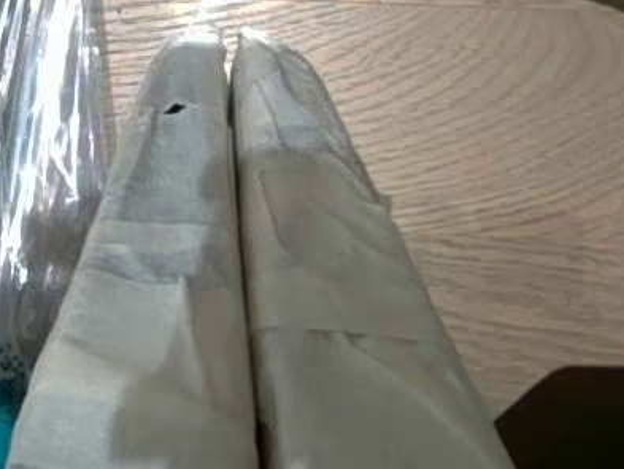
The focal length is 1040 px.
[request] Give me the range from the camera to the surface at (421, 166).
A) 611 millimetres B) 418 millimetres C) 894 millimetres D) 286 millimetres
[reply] A
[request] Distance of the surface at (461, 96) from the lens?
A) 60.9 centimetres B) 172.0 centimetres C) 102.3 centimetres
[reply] A
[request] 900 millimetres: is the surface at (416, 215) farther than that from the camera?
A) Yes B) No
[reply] B
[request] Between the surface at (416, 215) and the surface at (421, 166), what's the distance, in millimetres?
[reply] 29 millimetres
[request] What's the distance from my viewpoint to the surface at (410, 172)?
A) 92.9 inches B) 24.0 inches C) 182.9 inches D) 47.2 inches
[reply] B
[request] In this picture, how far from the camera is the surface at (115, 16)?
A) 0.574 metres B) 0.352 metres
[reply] A
